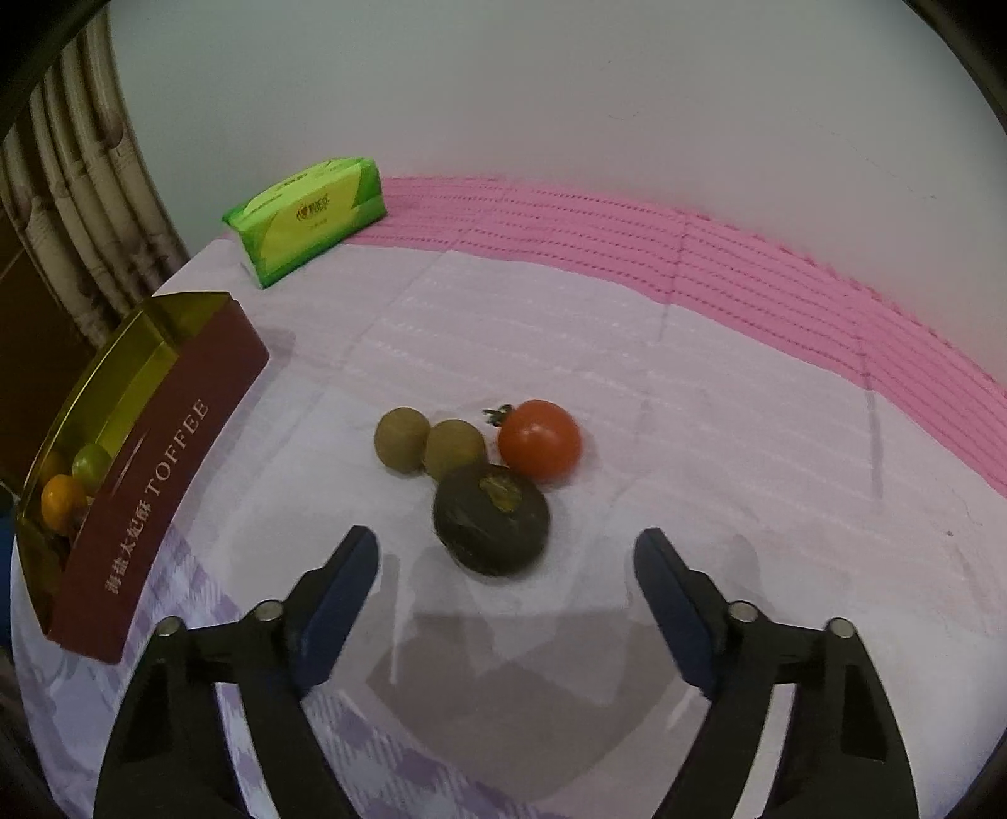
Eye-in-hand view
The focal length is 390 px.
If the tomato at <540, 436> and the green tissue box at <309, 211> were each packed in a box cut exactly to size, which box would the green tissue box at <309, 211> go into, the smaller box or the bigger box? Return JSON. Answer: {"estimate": "the bigger box"}
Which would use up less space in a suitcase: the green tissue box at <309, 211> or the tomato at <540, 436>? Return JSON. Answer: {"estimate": "the tomato"}
